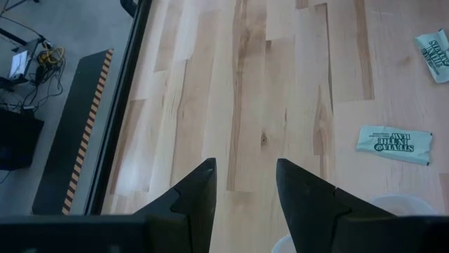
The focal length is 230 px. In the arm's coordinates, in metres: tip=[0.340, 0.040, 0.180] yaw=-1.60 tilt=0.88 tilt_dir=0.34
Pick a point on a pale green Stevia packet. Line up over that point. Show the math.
Pale green Stevia packet: at (432, 43)
Spot straight below the gripper: (299, 207)
Gap right in the image ≈ 0.164 m
Gap up in the image ≈ 0.157 m
Image right, in the arm's axes = (cos(yaw), sin(yaw)) = (cos(-1.60), sin(-1.60)) = (-0.029, -1.000)
Image up, in the arm's axes = (-sin(yaw), cos(yaw)) = (1.000, -0.029)
Move = gap right × image right + gap up × image up = 0.164 × (-0.029, -1.000) + 0.157 × (1.000, -0.029) = (0.152, -0.169) m
New position = tip + move = (0.340, 0.040) + (0.152, -0.169) = (0.492, -0.129) m
Length of the move = √(0.152² + (-0.169)²) = 0.227 m
Lined up before moving (within 0.02 m)? 0.227 ≥ 0.02, so no
